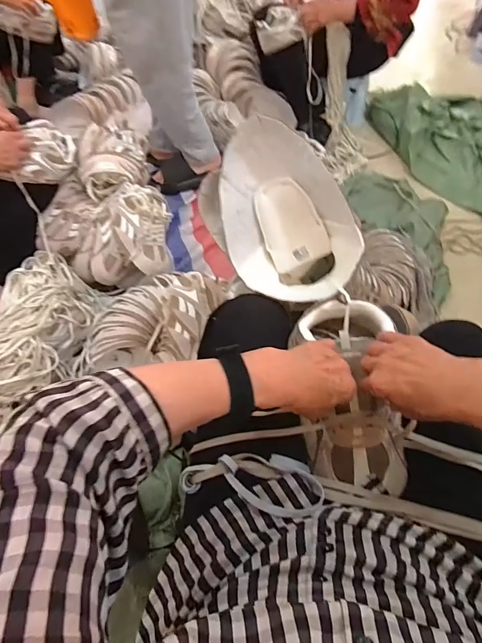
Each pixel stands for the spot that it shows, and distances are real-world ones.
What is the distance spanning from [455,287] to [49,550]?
4.111 ft

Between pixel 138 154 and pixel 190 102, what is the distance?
315mm

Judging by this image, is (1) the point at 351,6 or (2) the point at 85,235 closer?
(2) the point at 85,235

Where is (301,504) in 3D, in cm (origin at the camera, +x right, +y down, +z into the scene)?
(6.5, 19.5, 41.5)

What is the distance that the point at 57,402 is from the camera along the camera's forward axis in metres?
0.27

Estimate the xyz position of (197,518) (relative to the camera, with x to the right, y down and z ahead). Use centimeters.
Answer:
(-5.0, 22.6, 44.6)

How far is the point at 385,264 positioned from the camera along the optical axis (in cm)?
98.1

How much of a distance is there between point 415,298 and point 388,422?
0.62 metres

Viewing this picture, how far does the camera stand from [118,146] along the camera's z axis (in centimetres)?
102.4

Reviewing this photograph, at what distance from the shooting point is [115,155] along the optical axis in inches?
39.76

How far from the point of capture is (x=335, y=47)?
1.36m

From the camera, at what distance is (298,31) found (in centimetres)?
128.9

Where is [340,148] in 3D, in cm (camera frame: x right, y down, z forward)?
(38.9, -68.0, 148.7)

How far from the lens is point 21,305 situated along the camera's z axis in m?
0.80

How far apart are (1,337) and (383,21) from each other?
4.888 feet

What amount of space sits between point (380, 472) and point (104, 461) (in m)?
0.32

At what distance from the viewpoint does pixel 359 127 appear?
1.68 metres

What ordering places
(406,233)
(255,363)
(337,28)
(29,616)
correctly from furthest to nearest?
(337,28) > (406,233) > (255,363) > (29,616)

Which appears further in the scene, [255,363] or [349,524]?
[349,524]

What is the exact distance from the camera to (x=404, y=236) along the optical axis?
3.731 ft

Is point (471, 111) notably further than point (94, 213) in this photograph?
Yes

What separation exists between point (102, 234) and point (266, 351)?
0.81 meters

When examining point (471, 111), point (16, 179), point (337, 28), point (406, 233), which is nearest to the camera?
point (16, 179)
